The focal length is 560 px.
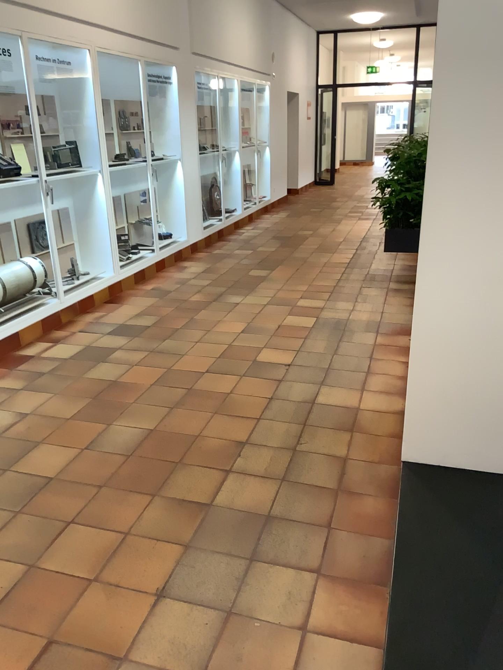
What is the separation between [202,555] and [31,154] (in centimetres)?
351

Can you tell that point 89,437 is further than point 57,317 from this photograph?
No

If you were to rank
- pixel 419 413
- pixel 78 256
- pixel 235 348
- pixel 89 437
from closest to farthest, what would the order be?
pixel 419 413
pixel 89 437
pixel 235 348
pixel 78 256

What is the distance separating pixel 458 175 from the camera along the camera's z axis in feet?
6.95

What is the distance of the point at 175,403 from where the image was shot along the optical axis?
314 cm

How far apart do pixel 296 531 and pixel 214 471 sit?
0.53 meters

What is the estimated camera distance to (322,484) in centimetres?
242

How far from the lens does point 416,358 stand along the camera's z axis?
7.89ft

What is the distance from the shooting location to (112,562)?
200 cm

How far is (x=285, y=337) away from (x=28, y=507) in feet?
7.25

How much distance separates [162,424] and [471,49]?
7.10 ft

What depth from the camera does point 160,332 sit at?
13.9 feet

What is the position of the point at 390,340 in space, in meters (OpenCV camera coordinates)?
(1.00, 0.09, 3.96)

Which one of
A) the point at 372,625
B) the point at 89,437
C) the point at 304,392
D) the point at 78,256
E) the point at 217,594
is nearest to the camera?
the point at 372,625

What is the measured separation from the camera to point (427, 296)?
2.29 meters

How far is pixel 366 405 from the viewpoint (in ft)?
10.1

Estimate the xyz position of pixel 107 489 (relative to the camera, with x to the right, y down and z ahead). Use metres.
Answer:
(-0.62, 0.70, 2.41)

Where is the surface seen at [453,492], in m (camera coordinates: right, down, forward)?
(0.85, 0.69, 2.35)

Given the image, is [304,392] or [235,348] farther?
[235,348]

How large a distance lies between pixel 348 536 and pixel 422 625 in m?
0.43

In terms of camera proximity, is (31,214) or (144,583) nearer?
(144,583)

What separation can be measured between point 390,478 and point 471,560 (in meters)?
0.53

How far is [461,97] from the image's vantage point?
2023 mm
